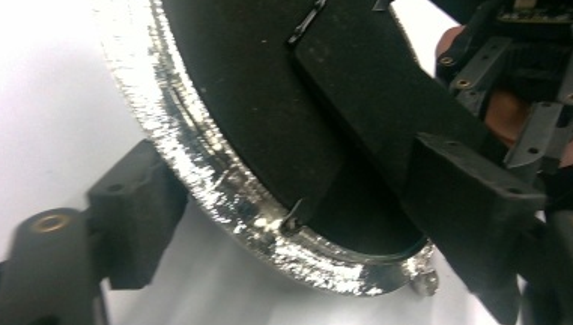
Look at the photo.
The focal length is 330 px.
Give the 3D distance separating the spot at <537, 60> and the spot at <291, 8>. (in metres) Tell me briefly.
The estimated distance from the spot at <291, 8> to the spot at <537, 60> is 0.13 metres.
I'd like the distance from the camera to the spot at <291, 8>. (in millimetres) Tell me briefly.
The range from the camera to the spot at <291, 8> is 111 millimetres.
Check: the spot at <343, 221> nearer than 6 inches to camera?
yes
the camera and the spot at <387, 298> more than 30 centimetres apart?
no
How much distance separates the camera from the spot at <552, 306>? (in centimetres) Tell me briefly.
Seen from the camera, the spot at <552, 306> lies at a depth of 6 centimetres.
